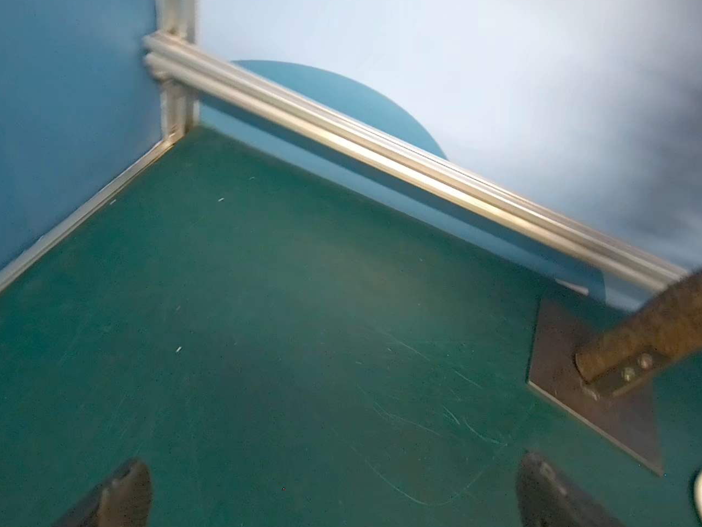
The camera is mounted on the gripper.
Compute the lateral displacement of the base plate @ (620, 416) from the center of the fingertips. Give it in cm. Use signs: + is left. -29.6
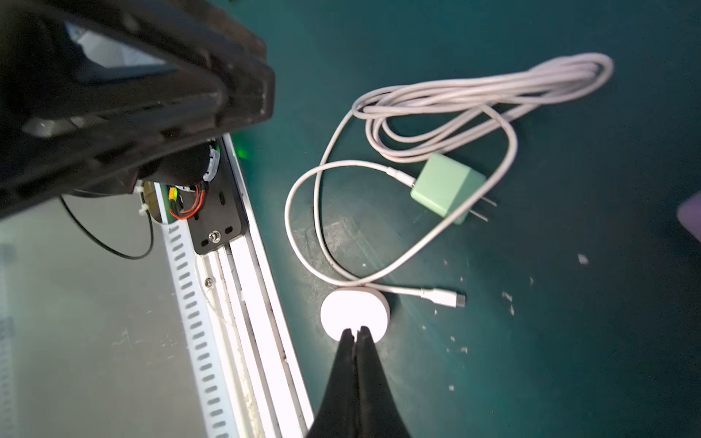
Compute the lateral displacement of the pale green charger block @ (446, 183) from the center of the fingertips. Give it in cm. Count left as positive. -7.0
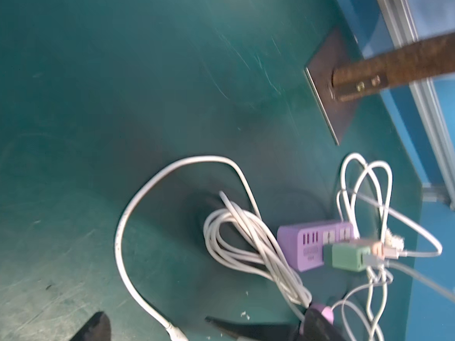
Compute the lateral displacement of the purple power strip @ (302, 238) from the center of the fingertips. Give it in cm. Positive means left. -11.9
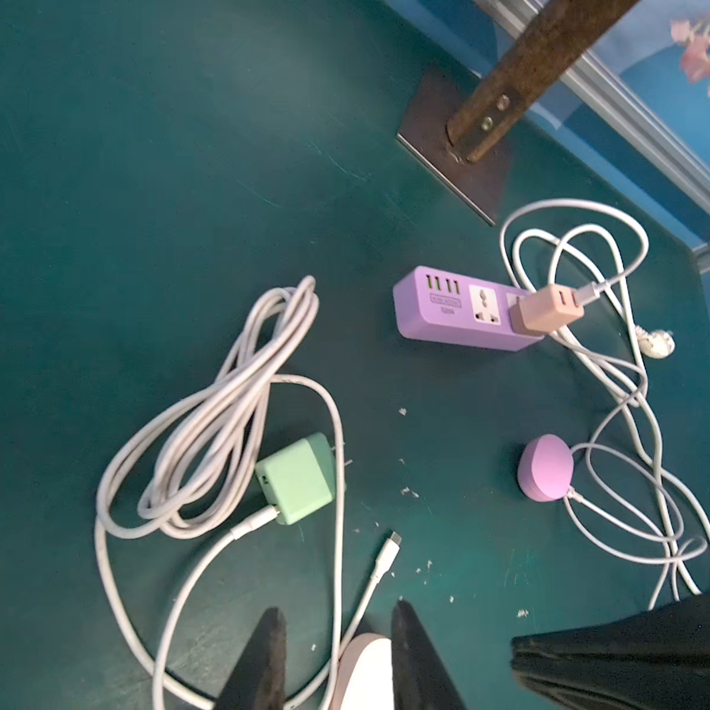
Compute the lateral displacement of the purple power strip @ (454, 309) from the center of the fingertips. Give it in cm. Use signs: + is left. -9.6
